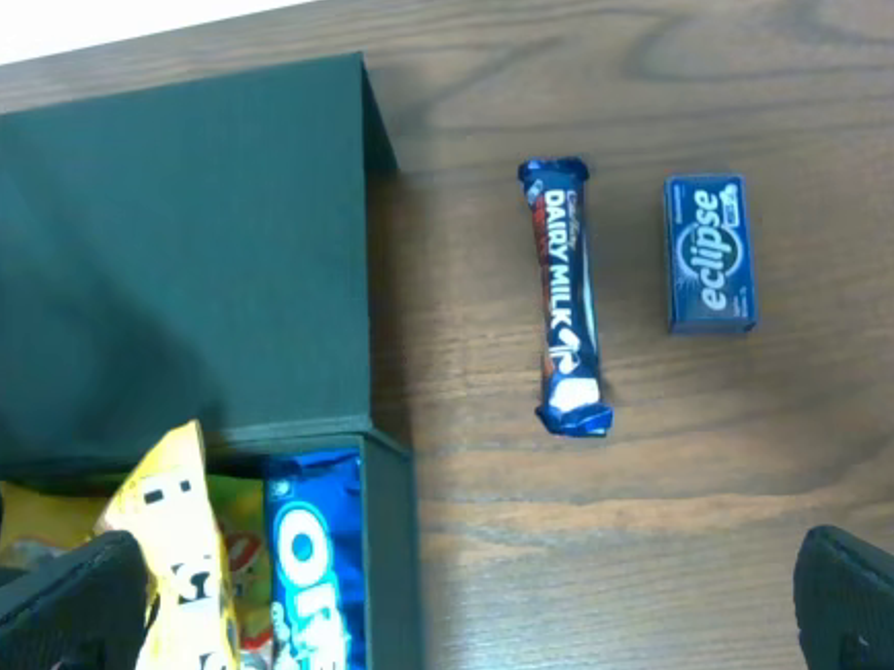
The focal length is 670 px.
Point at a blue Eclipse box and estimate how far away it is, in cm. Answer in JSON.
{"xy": [710, 257], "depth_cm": 32.0}
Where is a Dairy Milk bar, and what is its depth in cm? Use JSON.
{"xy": [568, 296], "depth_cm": 31.7}
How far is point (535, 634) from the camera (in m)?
0.305
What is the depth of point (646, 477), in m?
0.318
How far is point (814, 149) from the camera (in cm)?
35.2
